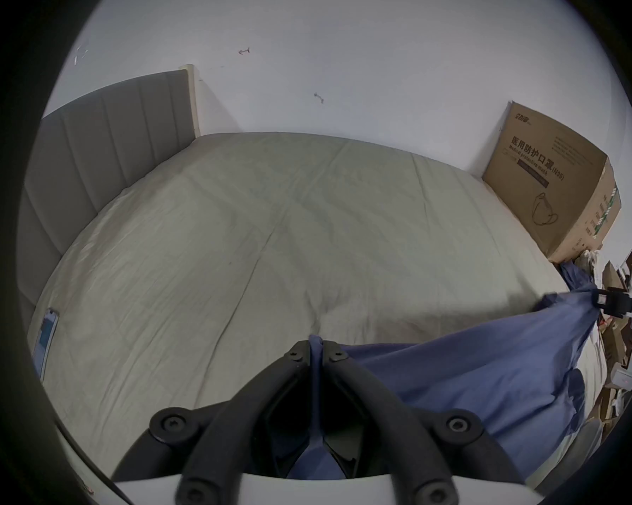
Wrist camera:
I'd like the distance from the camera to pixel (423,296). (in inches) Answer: 10.2 inches
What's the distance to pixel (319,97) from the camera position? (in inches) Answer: 26.8 inches
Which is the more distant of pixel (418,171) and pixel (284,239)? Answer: pixel (418,171)
